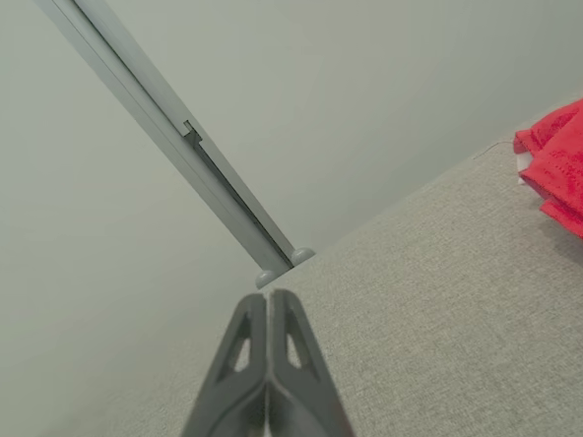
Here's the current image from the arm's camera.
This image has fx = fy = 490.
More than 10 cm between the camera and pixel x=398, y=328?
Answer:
Yes.
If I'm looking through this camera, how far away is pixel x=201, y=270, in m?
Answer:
Approximately 0.782 m.
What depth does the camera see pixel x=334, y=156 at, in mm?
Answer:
Roughly 725 mm.
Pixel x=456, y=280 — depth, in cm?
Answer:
Around 28.8 cm.
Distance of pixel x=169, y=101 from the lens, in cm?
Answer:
69.0 cm from the camera.
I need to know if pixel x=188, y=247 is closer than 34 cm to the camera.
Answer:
No.
